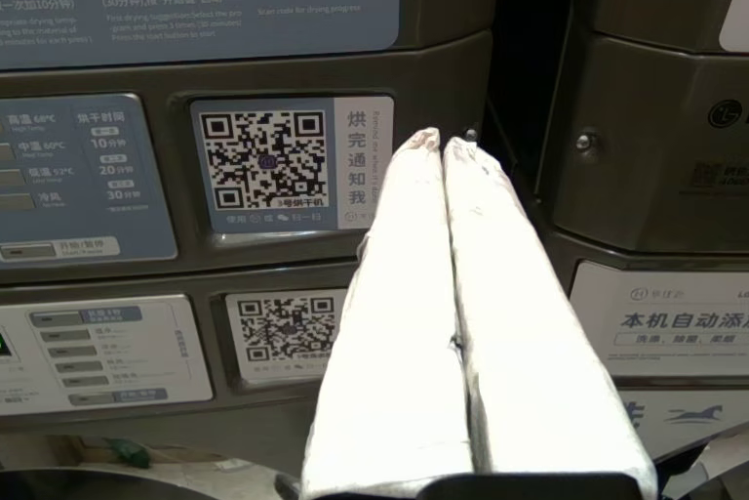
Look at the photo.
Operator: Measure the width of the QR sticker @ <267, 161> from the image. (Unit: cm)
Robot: Approx. 6.1 cm
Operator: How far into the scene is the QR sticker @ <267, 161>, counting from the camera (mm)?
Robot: Approx. 333 mm
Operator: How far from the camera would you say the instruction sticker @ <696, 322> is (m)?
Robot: Approx. 0.429 m
